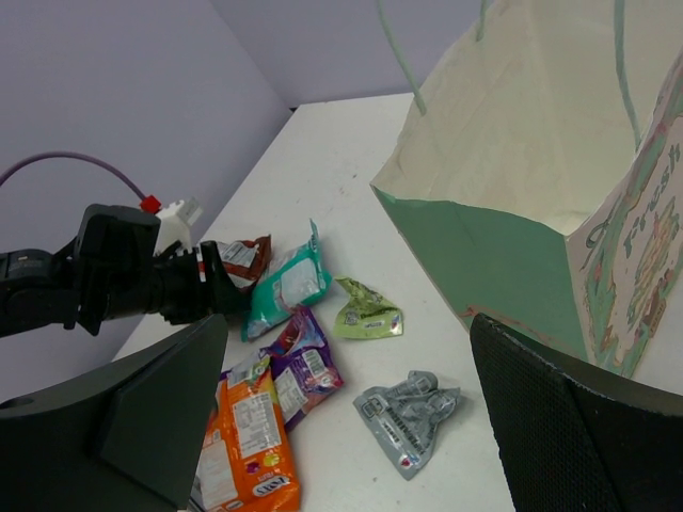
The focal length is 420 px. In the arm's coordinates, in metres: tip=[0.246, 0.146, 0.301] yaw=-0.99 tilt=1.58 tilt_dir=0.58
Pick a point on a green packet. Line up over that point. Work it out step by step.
Green packet: at (368, 317)
Spot straight below the gripper: (528, 481)
Error right in the image ≈ -0.139 m
Error up in the image ≈ 0.200 m
Image right, in the arm's axes = (cos(yaw), sin(yaw)) = (cos(-0.99), sin(-0.99)) = (0.549, -0.836)
Image up, in the arm's axes = (-sin(yaw), cos(yaw)) = (0.836, 0.549)
Move = error right × image right + error up × image up = -0.139 × (0.549, -0.836) + 0.200 × (0.836, 0.549) = (0.091, 0.226) m
New position = tip + move = (0.246, 0.146) + (0.091, 0.226) = (0.337, 0.372) m
Length of the move = √(0.091² + 0.226²) = 0.244 m
Lined up to begin with (within 0.02 m)? 0.244 ≥ 0.02, so no
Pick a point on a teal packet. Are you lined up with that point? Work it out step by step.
Teal packet: at (295, 280)
Spot straight below the gripper: (528, 481)
Error right in the image ≈ -0.236 m
Error up in the image ≈ 0.275 m
Image right, in the arm's axes = (cos(yaw), sin(yaw)) = (cos(-0.99), sin(-0.99)) = (0.549, -0.836)
Image up, in the arm's axes = (-sin(yaw), cos(yaw)) = (0.836, 0.549)
Move = error right × image right + error up × image up = -0.236 × (0.549, -0.836) + 0.275 × (0.836, 0.549) = (0.100, 0.348) m
New position = tip + move = (0.246, 0.146) + (0.100, 0.348) = (0.346, 0.494) m
Length of the move = √(0.100² + 0.348²) = 0.362 m
Lined up (within 0.02 m)? 0.362 ≥ 0.02, so no
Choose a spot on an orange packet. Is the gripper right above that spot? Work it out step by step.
Orange packet: at (245, 472)
Spot straight below the gripper: (528, 481)
Error right in the image ≈ -0.281 m
Error up in the image ≈ 0.034 m
Image right, in the arm's axes = (cos(yaw), sin(yaw)) = (cos(-0.99), sin(-0.99)) = (0.549, -0.836)
Image up, in the arm's axes = (-sin(yaw), cos(yaw)) = (0.836, 0.549)
Move = error right × image right + error up × image up = -0.281 × (0.549, -0.836) + 0.034 × (0.836, 0.549) = (-0.126, 0.254) m
New position = tip + move = (0.246, 0.146) + (-0.126, 0.254) = (0.120, 0.400) m
Length of the move = √((-0.126)² + 0.254²) = 0.284 m
Lined up (within 0.02 m)? 0.284 ≥ 0.02, so no
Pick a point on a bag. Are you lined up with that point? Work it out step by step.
Bag: at (527, 191)
Spot straight below the gripper: (528, 481)
Error right in the image ≈ 0.077 m
Error up in the image ≈ 0.216 m
Image right, in the arm's axes = (cos(yaw), sin(yaw)) = (cos(-0.99), sin(-0.99)) = (0.549, -0.836)
Image up, in the arm's axes = (-sin(yaw), cos(yaw)) = (0.836, 0.549)
Move = error right × image right + error up × image up = 0.077 × (0.549, -0.836) + 0.216 × (0.836, 0.549) = (0.223, 0.054) m
New position = tip + move = (0.246, 0.146) + (0.223, 0.054) = (0.469, 0.200) m
Length of the move = √(0.223² + 0.054²) = 0.229 m
Lined up (within 0.02 m)? 0.229 ≥ 0.02, so no
